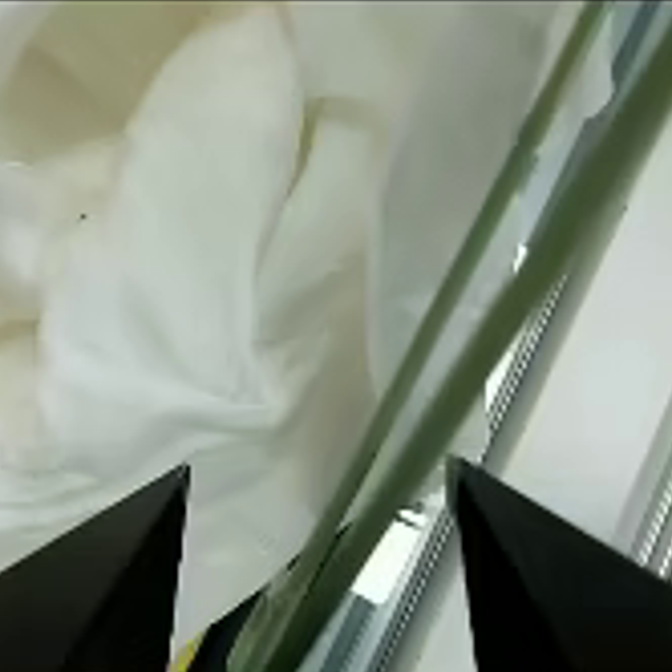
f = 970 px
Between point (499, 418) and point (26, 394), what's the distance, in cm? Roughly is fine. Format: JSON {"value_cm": 20}
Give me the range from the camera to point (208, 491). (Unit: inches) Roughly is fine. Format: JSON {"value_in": 12}
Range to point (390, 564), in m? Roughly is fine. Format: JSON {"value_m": 0.36}
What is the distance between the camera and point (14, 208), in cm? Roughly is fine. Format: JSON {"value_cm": 24}
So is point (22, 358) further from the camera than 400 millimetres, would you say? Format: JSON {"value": false}
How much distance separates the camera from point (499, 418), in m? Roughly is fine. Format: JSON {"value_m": 0.38}
